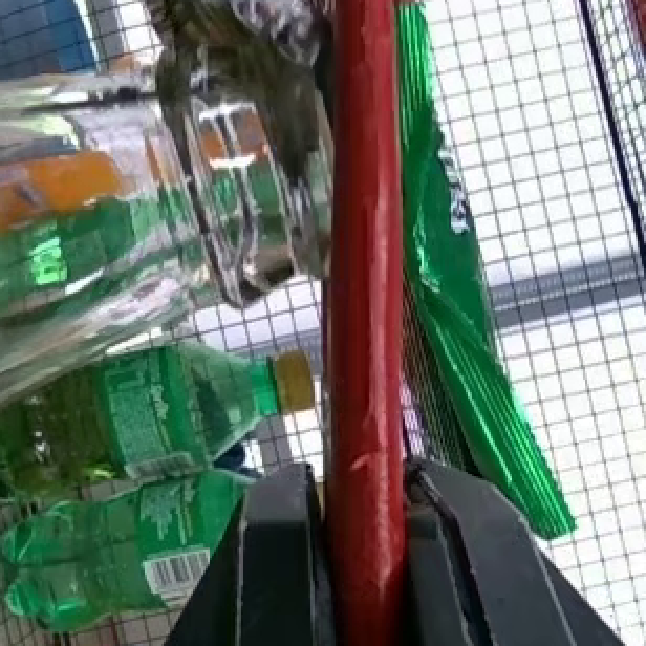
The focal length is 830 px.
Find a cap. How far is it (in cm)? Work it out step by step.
Position in the image: (292, 376)
Opposite edges: (287, 352), (300, 409)
Apparent span = √((300 - 287)² + (409 - 352)²) = 58 px
Actual span ≈ 2.9 cm
Depth = focal length × actual span / apparent span = 830 × 2.9 / 58 = 41.5 cm
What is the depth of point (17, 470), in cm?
36.4
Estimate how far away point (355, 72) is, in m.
0.075
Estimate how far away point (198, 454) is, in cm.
37.3
